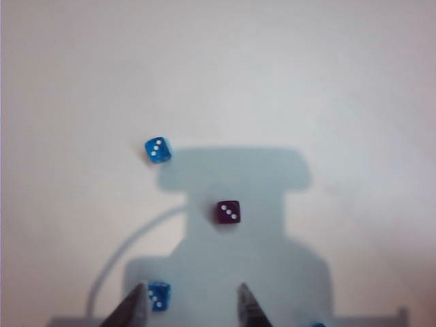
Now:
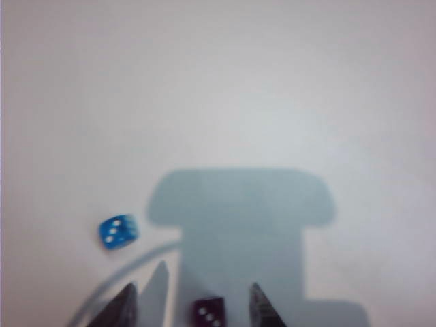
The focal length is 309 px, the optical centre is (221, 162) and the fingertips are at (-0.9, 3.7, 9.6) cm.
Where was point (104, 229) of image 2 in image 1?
[149, 146]
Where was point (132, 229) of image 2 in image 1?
[169, 148]
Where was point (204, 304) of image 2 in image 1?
[225, 203]
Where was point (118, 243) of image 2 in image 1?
[158, 159]
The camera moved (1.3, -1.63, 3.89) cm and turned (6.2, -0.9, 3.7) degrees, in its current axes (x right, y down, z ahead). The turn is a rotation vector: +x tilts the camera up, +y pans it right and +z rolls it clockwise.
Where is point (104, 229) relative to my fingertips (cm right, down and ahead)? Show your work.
Same point in image 1: (149, 146)
Lens distortion: small
Corrected for the turn = (149, 146) rotated by (-6.2, 0.9, -3.7) degrees = (154, 184)
Disparity in x = 154 - 104 = 50 px
Pixels from centre = 154 - 221 = -67 px
Depth = (focal length * move right - pixels from centre * move ahead) / disparity = (309 * 1.3 - (-67) * 3.89) / 50 = (401.7 - (-260.63)) / 50 = 662.33 / 50 = 13.2 cm
Right of the camera = (x - centre x) * depth / focal length = (104 - 221) * 13.2 / 309 = -5.0 cm
Down from the camera = (y - centre y) * depth / focal length = (229 - 162) * 13.2 / 309 = 2.9 cm
From the fingertips = (right, down, depth) - fingertips = (-5.0, 2.9, 13.2) - (-0.9, 3.7, 9.6) = (-4.1, -0.8, 3.6) cm
If I closed now, would that point be between the fingertips? no
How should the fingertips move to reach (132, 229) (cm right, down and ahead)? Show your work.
Same point in image 1: (169, 148)
Lens distortion: small
Corrected for the turn = (169, 148) rotated by (-6.2, 0.9, -3.7) degrees = (174, 185)
Disparity in y = 185 - 229 = -44 px
Pixels from centre = 185 - 162 = 23 px
Depth = (focal length * move down - pixels from centre * move ahead) / disparity = (309 * (-1.63) - 23 * 3.89) / (-44) = (-503.67 - 89.47) / (-44) = -593.14 / (-44) = 13.5 cm
Right of the camera = (x - centre x) * depth / focal length = (132 - 221) * 13.5 / 309 = -3.9 cm
Down from the camera = (y - centre y) * depth / focal length = (229 - 162) * 13.5 / 309 = 2.9 cm
From the fingertips = (right, down, depth) - fingertips = (-3.9, 2.9, 13.5) - (-0.9, 3.7, 9.6) = (-3.0, -0.8, 3.9) cm
If I closed now, would that point be between the fingertips? no
